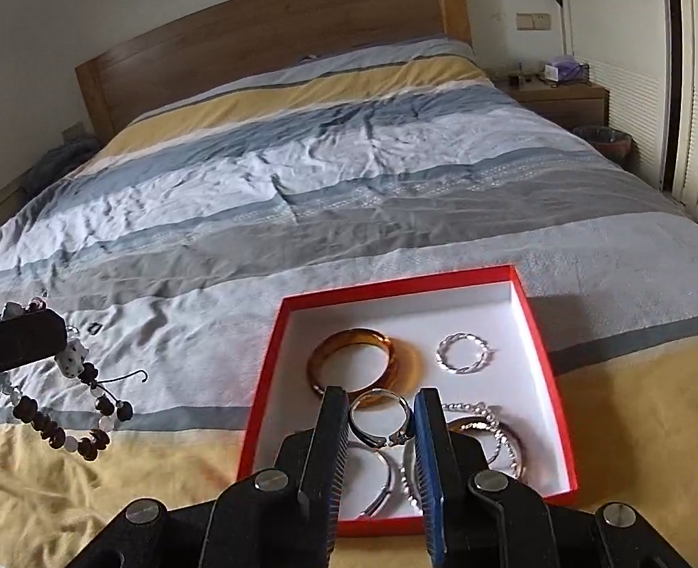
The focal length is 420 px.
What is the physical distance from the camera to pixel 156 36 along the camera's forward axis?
1.56 metres

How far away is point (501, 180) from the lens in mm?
573

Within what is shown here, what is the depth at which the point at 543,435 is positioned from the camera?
0.810 ft

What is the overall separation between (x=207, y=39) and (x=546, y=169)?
1.65 m

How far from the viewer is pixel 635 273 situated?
0.34 metres

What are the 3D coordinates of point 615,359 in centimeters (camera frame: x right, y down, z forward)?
(20.2, 5.7, 27.2)

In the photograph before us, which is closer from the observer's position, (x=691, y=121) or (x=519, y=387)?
(x=519, y=387)

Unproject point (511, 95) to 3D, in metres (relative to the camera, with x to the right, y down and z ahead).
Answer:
(0.610, -0.729, 1.423)

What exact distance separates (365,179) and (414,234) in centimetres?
22.9

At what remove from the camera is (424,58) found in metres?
1.34

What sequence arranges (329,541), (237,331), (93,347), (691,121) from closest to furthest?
(329,541), (237,331), (93,347), (691,121)

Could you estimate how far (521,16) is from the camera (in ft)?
5.07

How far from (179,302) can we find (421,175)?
1.344 feet

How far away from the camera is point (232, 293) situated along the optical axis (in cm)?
46.6

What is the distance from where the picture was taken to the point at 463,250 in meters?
0.43

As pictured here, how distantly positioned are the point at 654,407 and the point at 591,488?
0.08m

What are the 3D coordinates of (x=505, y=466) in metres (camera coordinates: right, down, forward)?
(0.098, 0.116, 0.238)

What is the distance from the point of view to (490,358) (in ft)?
1.03

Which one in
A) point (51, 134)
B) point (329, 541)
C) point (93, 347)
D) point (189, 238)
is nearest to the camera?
point (329, 541)

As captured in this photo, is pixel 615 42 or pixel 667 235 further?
pixel 615 42

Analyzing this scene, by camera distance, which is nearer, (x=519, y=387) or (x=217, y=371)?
(x=519, y=387)

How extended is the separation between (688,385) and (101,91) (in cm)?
232.0

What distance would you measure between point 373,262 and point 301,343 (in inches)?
4.98
